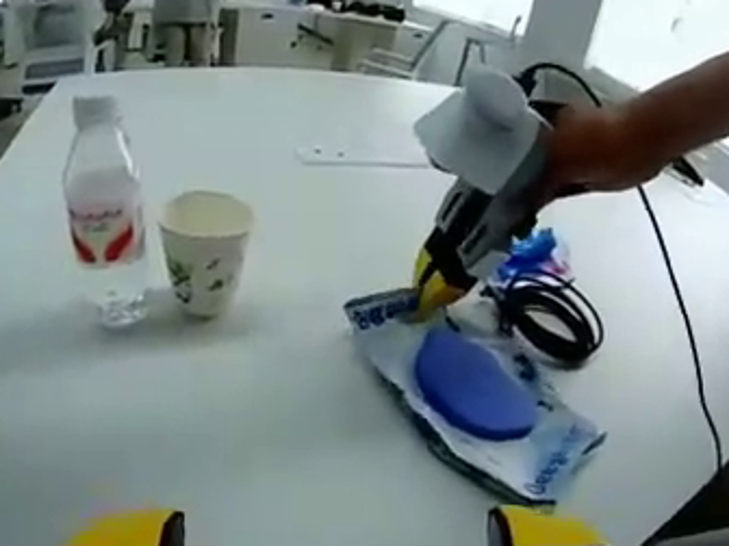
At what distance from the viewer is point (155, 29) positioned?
2430 mm

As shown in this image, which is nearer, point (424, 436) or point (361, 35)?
point (424, 436)

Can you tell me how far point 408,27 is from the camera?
339.0 cm

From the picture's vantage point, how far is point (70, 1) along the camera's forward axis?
178.0 cm

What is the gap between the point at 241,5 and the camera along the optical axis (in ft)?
9.016

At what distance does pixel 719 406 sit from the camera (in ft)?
1.270

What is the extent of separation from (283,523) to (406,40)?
3.910m

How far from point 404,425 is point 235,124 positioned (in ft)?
1.865

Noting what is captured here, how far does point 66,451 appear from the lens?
0.225 meters

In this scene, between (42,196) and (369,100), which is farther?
(369,100)

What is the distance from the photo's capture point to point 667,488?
291 millimetres

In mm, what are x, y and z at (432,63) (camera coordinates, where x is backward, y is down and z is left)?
(-3939, -1959, -652)

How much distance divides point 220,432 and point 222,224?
15.2 cm

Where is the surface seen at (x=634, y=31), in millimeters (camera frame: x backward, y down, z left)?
(-2305, -1611, -1770)

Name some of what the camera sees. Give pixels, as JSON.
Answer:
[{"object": "coiled black cable", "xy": [554, 315]}]

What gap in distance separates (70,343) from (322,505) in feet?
0.725

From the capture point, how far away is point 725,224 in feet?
3.438
